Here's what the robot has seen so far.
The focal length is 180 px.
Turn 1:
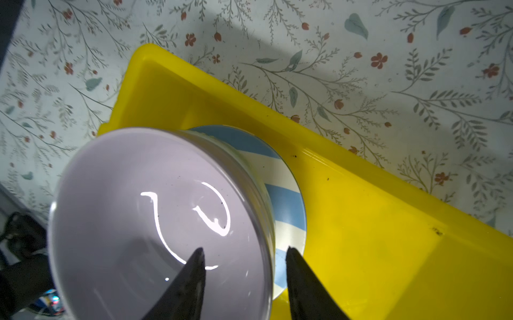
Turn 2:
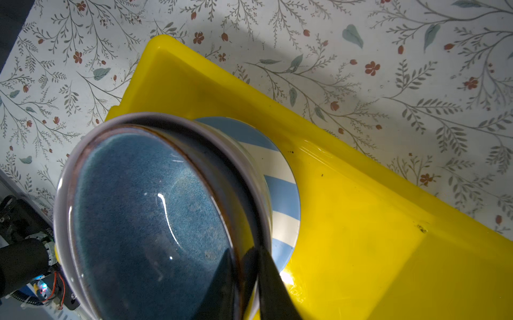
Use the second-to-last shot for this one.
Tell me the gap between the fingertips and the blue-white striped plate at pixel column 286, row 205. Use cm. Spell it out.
ten centimetres
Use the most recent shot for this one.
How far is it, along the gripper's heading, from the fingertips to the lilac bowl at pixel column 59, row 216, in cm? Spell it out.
three centimetres
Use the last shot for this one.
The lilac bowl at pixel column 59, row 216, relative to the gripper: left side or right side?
left
